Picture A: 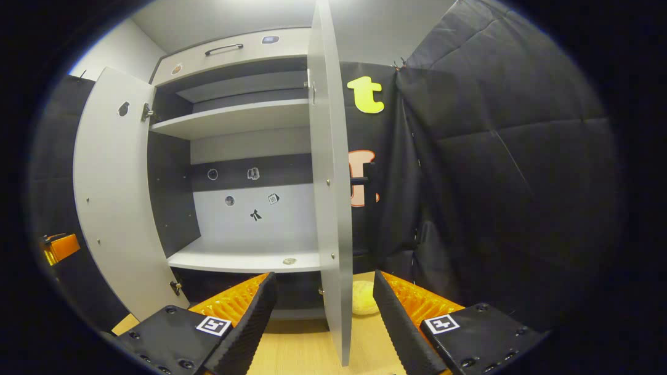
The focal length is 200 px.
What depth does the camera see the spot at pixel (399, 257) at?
0.952 m
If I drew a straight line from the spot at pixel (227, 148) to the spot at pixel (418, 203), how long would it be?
0.873 m
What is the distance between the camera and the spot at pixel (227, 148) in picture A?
0.525 m
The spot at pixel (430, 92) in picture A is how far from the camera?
0.684 m
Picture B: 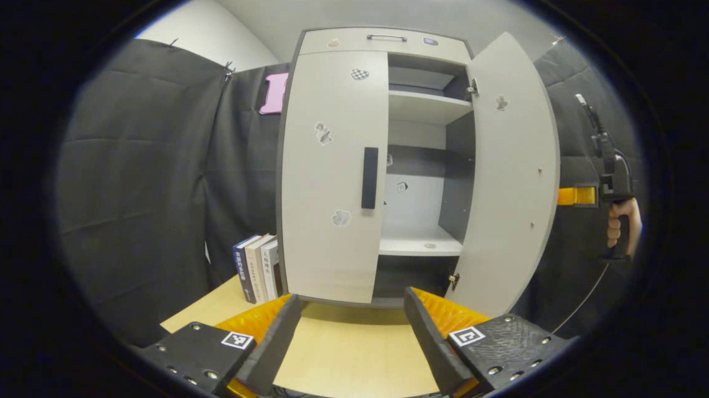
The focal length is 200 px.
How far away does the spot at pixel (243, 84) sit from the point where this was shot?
0.919 m
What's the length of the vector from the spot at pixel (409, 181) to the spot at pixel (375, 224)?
0.367 m
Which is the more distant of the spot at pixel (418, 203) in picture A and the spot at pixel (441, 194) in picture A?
the spot at pixel (418, 203) in picture A
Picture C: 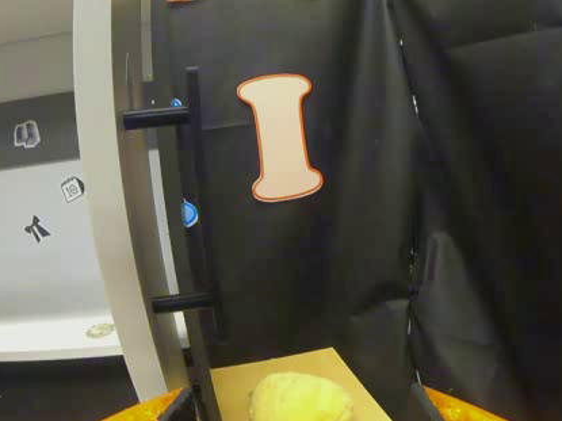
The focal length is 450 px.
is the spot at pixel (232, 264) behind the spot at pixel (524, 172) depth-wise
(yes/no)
yes
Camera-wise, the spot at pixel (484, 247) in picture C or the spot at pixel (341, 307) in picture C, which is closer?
the spot at pixel (484, 247) in picture C
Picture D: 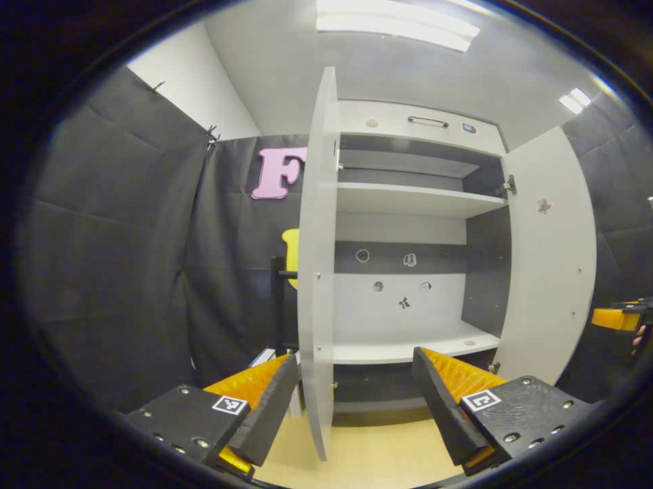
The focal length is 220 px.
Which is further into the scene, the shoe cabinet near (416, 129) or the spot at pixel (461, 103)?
the spot at pixel (461, 103)
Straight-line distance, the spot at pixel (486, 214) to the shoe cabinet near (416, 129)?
0.400 m
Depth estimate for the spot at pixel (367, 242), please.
0.752 m
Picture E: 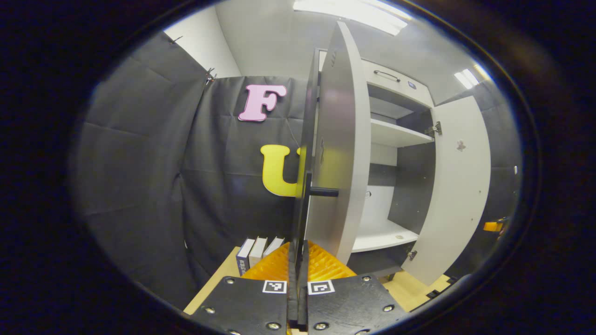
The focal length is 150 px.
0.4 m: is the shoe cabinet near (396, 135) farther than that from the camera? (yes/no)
yes
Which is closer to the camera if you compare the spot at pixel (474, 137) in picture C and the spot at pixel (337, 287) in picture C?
the spot at pixel (474, 137) in picture C
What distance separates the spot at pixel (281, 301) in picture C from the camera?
0.970 m
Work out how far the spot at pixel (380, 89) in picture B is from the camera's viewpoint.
0.426 m
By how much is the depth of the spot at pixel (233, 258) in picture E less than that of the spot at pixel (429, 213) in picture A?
0.236 m
